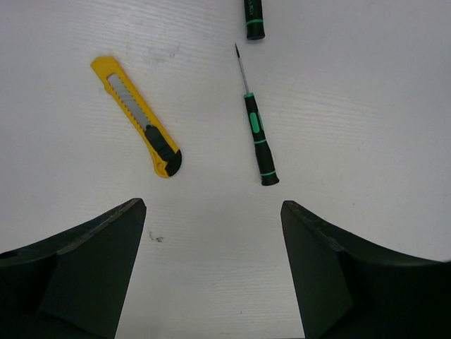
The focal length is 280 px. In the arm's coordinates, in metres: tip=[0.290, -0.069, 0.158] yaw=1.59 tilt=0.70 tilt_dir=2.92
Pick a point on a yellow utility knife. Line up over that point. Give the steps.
Yellow utility knife: pixel (137, 116)
Going straight down, the gripper lands at: (191, 162)
Offset right in the image ≈ -0.052 m
Offset up in the image ≈ 0.047 m
Image right, in the arm's axes = (cos(yaw), sin(yaw)) = (cos(1.59), sin(1.59)) = (-0.019, 1.000)
Image up, in the arm's axes = (-sin(yaw), cos(yaw)) = (-1.000, -0.019)
Move = offset right * image right + offset up * image up = -0.052 * (-0.019, 1.000) + 0.047 * (-1.000, -0.019) = (-0.046, -0.053) m
Goal = tip + move = (0.290, -0.069) + (-0.046, -0.053) = (0.244, -0.122) m
Distance to move = sqrt((-0.046)^2 + (-0.053)^2) = 0.070 m
Lined up before the move (within 0.02 m)? 0.070 >= 0.02, so no
